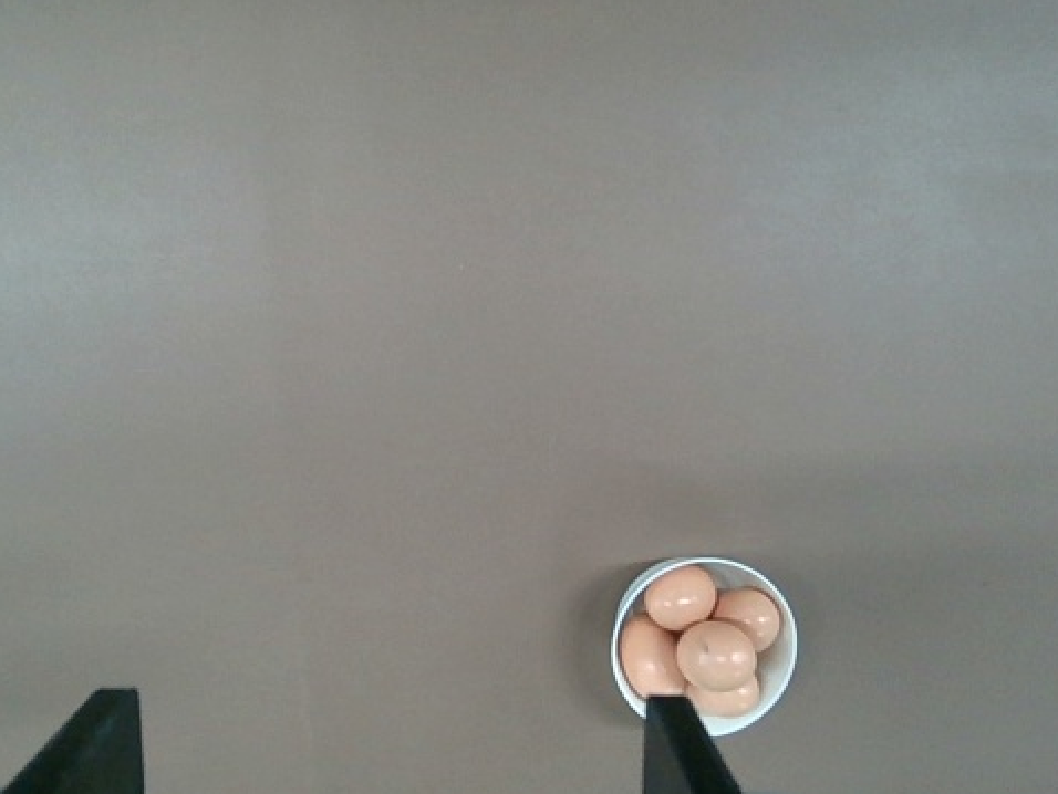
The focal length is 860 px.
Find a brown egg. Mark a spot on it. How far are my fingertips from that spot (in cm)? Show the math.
Where the fingertips would meet: at (400, 713), depth: about 16.4 cm
Brown egg: at (749, 609), depth: about 54.2 cm
Forward = object depth - fingertip depth = 54.2 - 16.4 = 37.8 cm
Right of the fingertips: about 19.6 cm
Down from the fingertips: about 7.2 cm
Total distance = sqrt(forward^2 + right^2 + down^2) = sqrt(37.8^2 + 19.6^2 + 7.2^2) = 43.2 cm
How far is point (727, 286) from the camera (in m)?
0.563
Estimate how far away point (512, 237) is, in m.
0.558
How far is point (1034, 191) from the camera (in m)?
0.559
